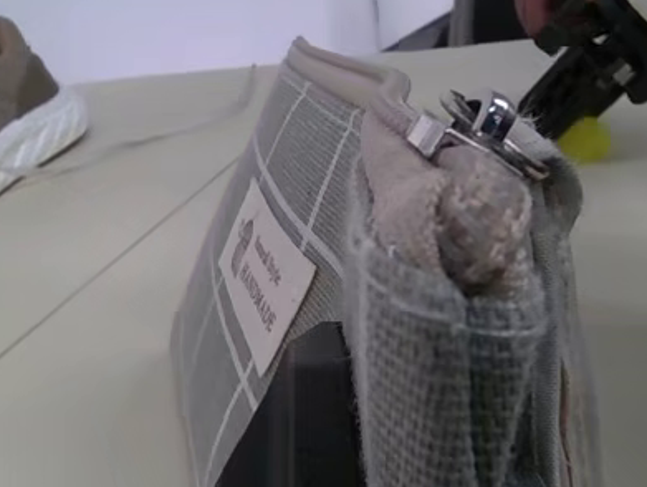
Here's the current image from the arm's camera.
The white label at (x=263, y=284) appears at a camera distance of 14.8 cm.
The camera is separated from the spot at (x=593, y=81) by 30.0 cm.
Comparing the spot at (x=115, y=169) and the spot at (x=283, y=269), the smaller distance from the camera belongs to the spot at (x=283, y=269).
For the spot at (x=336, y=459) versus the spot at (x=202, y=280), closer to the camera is the spot at (x=336, y=459).
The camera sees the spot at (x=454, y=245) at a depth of 6.1 cm.
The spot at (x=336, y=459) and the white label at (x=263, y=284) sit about 8.7 cm from each other.
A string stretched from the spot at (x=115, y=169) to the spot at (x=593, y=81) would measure 30.9 cm.
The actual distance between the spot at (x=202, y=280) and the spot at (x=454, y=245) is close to 14.3 cm.
